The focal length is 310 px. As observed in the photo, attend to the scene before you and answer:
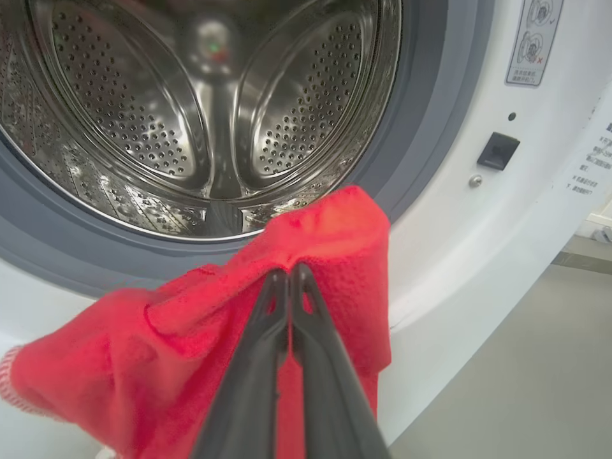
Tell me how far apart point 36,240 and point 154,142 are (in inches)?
14.67

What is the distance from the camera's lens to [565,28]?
0.579 feet

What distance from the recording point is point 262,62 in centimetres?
48.8

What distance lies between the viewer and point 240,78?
497 millimetres

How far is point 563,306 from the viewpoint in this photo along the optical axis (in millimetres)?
1076

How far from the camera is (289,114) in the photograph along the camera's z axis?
0.520 metres

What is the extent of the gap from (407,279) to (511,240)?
79mm

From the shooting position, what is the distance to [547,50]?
18.2cm

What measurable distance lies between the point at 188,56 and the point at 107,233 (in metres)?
0.344

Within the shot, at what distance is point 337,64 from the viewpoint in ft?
1.554

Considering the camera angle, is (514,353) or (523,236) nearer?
(523,236)

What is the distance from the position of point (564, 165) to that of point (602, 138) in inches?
1.01

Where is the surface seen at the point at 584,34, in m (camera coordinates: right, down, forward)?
(0.156, -0.110, 0.176)

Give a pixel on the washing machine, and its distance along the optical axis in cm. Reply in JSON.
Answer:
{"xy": [455, 224], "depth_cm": 23.6}

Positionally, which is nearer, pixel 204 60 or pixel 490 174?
pixel 490 174

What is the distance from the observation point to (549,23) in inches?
6.91

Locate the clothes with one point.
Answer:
[180,357]

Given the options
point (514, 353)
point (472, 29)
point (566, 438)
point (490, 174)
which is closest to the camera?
point (472, 29)

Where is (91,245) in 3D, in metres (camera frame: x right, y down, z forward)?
(-0.164, 0.012, 0.228)
